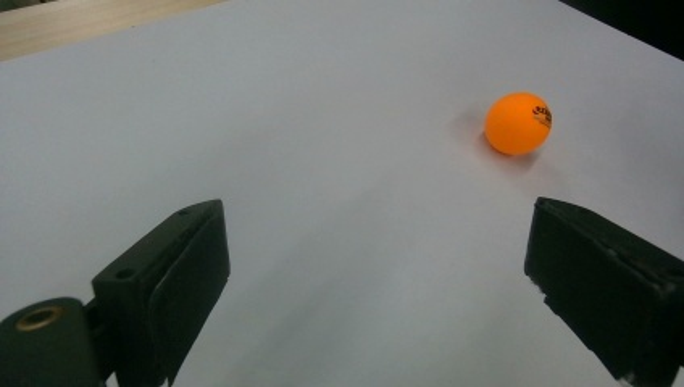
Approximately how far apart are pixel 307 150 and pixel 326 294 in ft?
0.299

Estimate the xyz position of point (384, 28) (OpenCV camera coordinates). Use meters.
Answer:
(0.038, -0.148, 0.311)

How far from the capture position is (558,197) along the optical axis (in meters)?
0.225

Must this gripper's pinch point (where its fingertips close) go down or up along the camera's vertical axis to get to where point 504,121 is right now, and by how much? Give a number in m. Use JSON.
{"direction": "up", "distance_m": 0.052}

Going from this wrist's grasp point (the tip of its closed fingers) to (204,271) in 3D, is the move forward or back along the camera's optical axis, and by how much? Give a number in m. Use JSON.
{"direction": "back", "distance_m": 0.033}

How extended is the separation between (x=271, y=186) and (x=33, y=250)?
115 millimetres

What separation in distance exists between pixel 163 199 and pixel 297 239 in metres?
0.075

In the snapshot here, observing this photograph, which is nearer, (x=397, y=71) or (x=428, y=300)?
(x=428, y=300)

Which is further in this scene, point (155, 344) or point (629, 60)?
point (629, 60)

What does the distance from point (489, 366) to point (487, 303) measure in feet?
0.098

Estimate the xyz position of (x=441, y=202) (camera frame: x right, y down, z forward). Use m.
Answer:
(0.059, 0.005, 0.210)

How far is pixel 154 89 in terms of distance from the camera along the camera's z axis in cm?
23.1

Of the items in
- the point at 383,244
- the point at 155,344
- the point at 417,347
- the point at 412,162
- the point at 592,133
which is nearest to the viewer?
the point at 155,344

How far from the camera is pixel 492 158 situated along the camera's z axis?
0.776ft

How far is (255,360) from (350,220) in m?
0.084

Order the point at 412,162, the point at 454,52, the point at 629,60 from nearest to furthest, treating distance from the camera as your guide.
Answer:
the point at 412,162
the point at 454,52
the point at 629,60

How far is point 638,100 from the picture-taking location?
11.85 inches

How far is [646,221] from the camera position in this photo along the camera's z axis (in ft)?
0.732

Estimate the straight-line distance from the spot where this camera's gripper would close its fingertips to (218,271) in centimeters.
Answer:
5.0

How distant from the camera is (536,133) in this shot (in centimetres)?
21.2

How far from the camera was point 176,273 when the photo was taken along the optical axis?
2.77 inches

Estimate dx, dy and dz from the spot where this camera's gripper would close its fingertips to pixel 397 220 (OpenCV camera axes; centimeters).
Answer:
(2.2, 0.8, 8.5)

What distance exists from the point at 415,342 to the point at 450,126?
0.500 ft

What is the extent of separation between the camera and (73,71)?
0.229 m

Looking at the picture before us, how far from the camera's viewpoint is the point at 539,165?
0.785ft

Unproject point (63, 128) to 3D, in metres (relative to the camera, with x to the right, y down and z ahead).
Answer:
(-0.163, -0.038, 0.203)

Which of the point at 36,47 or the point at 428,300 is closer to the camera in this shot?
the point at 428,300
